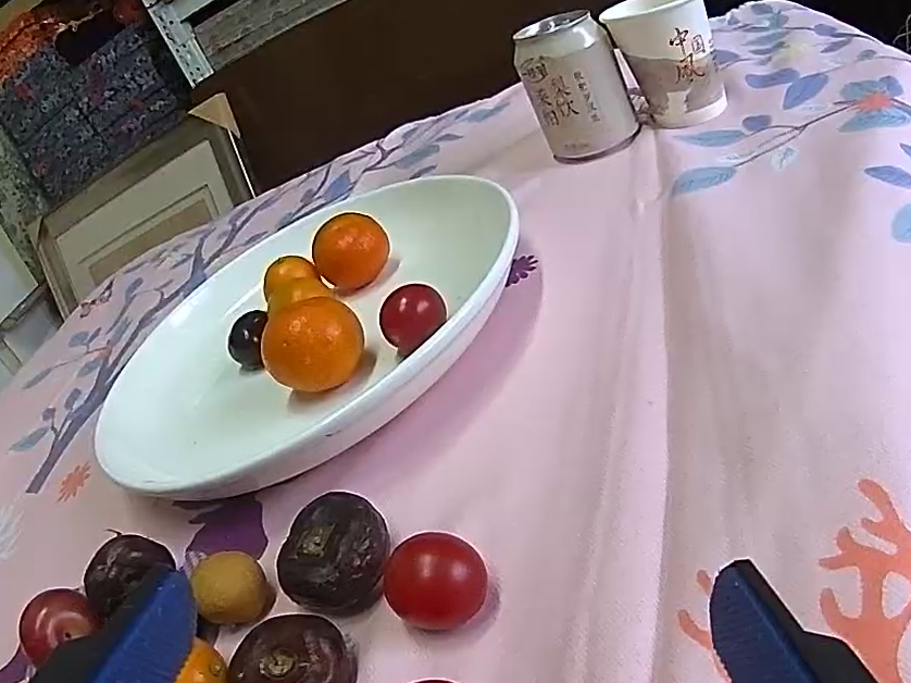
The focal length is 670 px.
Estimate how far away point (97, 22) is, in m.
1.32
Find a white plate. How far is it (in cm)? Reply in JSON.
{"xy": [188, 424], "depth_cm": 34.9}
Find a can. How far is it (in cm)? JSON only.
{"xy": [569, 66], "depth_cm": 37.5}
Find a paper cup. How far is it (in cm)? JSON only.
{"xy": [659, 32], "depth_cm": 35.2}
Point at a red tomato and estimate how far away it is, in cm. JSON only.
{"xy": [436, 576], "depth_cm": 18.4}
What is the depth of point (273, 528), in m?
0.26
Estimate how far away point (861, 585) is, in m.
0.14
